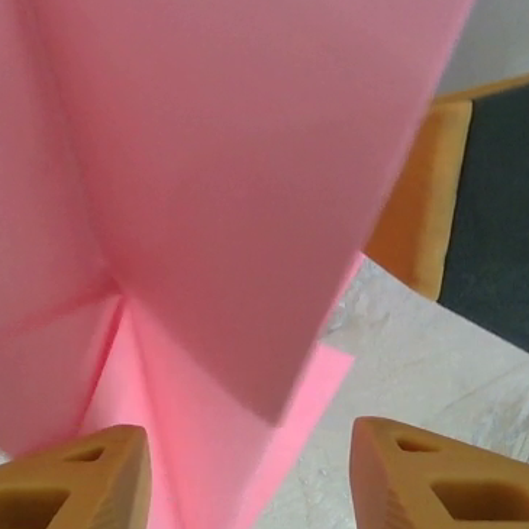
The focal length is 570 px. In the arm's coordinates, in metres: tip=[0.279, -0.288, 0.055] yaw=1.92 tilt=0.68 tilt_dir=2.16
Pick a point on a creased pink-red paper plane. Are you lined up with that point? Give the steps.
Creased pink-red paper plane: pixel (70, 192)
Spot straight below the gripper: (143, 360)
Gap right in the image ≈ -0.013 m
Gap up in the image ≈ 0.039 m
Image right, in the arm's axes = (cos(yaw), sin(yaw)) = (cos(1.92), sin(1.92)) = (-0.342, 0.940)
Image up, in the arm's axes = (-sin(yaw), cos(yaw)) = (-0.940, -0.342)
Move = gap right × image right + gap up × image up = -0.013 × (-0.342, 0.940) + 0.039 × (-0.940, -0.342) = (-0.032, -0.026) m
Target = tip + move = (0.279, -0.288) + (-0.032, -0.026) = (0.247, -0.314) m
Length of the move = √((-0.032)² + (-0.026)²) = 0.041 m
Lined up (within 0.02 m)? 0.041 ≥ 0.02, so no
